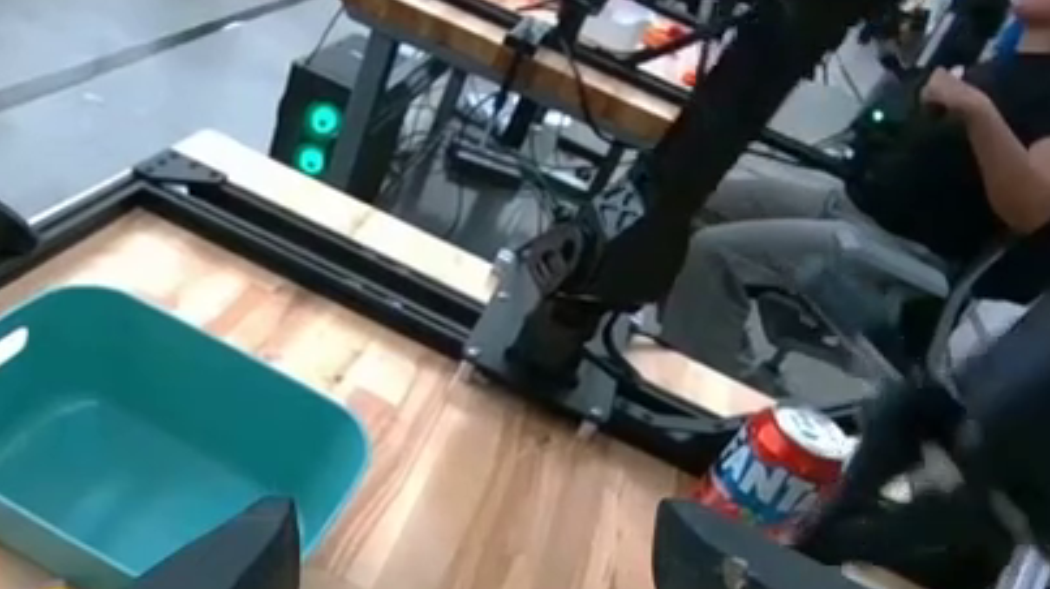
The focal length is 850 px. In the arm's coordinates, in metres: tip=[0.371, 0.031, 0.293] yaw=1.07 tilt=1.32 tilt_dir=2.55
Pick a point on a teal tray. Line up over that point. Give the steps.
Teal tray: pixel (118, 428)
Where the gripper would land: below the image
Error right in the image ≈ -0.104 m
Error up in the image ≈ 0.325 m
Image right, in the arm's axes = (cos(yaw), sin(yaw)) = (cos(1.07), sin(1.07)) = (0.480, 0.877)
Image up, in the arm's axes = (-sin(yaw), cos(yaw)) = (-0.877, 0.480)
Move = error right * image right + error up * image up = -0.104 * (0.480, 0.877) + 0.325 * (-0.877, 0.480) = (-0.335, 0.065) m
New position = tip + move = (0.371, 0.031) + (-0.335, 0.065) = (0.036, 0.096) m
Length of the move = sqrt((-0.335)^2 + 0.065^2) = 0.341 m
Lined up to begin with (within 0.02 m)? 0.341 >= 0.02, so no
